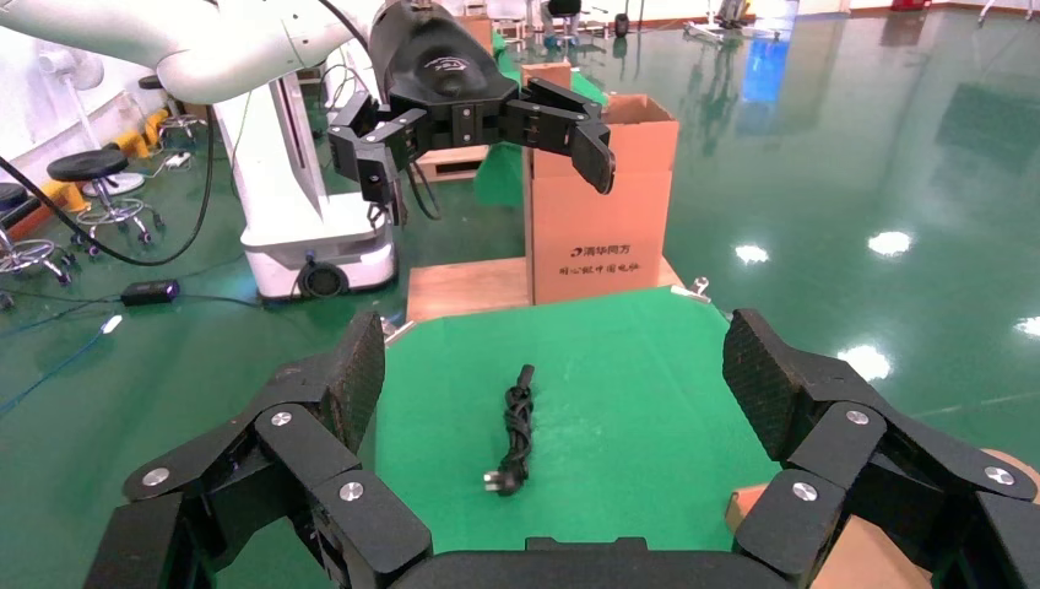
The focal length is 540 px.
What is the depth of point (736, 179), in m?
3.08
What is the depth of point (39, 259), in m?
2.71
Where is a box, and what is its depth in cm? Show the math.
Position in the image: (594, 232)
Opposite edges: (525, 201), (668, 197)
Span in pixels = √((668 − 525)² + (201 − 197)²) = 143 px
True span ≈ 43.8 cm
Distance = focal length × true span / span in pixels = 540 × 43.8 / 143 = 165.4 cm
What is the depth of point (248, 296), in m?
2.47
